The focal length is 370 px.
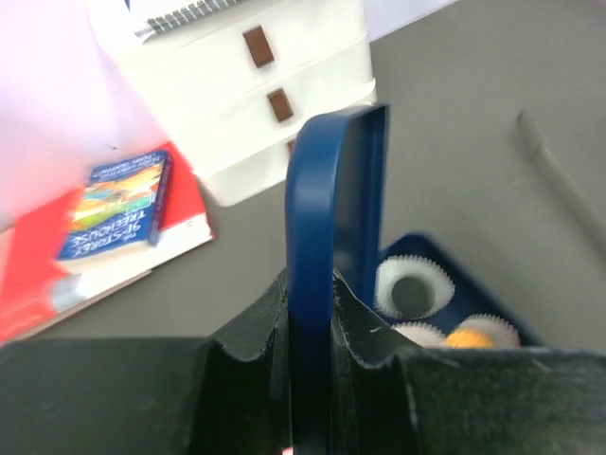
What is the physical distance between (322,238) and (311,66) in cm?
37.6

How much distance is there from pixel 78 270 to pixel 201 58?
0.329m

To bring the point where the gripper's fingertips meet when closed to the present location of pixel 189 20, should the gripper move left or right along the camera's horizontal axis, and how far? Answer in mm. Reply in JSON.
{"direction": "left", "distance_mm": 104}

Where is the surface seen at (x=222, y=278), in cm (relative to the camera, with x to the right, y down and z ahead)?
(-11.1, 6.5, 48.0)

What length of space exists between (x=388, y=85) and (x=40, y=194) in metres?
0.611

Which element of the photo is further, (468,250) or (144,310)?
(144,310)

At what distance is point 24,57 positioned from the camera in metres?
0.472

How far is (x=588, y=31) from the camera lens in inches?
22.46

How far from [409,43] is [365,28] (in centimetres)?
28.5

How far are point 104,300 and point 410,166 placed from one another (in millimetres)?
457

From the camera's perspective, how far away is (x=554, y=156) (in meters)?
0.468

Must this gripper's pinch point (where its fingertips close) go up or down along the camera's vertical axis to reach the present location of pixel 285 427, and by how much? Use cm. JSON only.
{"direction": "down", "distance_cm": 3.0}

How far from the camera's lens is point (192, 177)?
57.4 centimetres

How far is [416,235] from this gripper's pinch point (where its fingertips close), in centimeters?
26.9

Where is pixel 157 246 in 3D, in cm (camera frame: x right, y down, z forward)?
(-20.1, 2.5, 49.4)

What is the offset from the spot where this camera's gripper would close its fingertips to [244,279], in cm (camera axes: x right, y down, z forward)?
(-8.2, 4.6, 32.4)

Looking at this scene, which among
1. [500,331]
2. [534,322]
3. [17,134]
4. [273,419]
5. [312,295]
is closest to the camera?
[273,419]

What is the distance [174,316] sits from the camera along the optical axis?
467 mm

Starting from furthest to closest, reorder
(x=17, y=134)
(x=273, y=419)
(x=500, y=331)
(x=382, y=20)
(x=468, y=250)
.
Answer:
(x=382, y=20) > (x=17, y=134) > (x=468, y=250) > (x=500, y=331) > (x=273, y=419)

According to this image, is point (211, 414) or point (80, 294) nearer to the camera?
point (211, 414)

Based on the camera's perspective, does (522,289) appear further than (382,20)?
No

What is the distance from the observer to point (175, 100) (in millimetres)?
383

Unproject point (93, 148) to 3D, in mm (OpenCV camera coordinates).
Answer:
(-351, -130, 600)

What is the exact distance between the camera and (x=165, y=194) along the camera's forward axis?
21.76 inches

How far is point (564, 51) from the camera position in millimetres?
559

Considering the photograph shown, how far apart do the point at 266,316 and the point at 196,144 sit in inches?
15.07

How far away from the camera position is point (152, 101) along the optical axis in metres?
0.376
